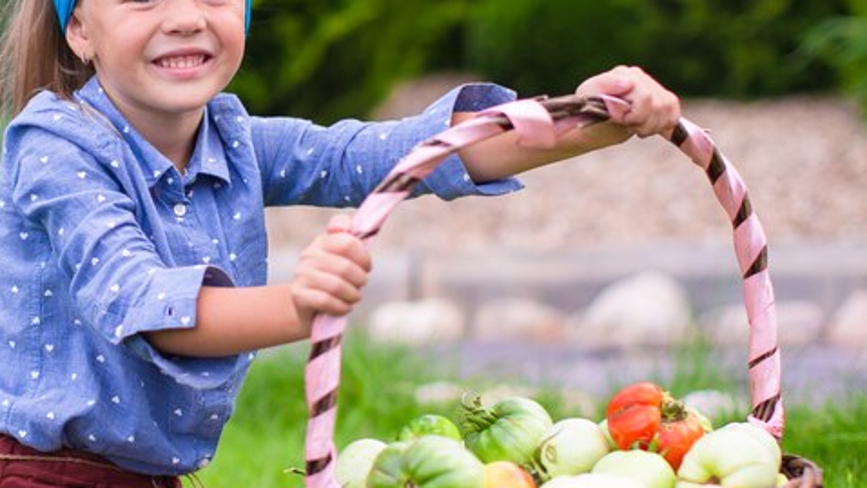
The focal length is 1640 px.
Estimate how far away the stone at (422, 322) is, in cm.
543.8
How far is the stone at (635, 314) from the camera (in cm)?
518.4
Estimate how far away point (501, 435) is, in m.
2.324
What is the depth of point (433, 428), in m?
2.266
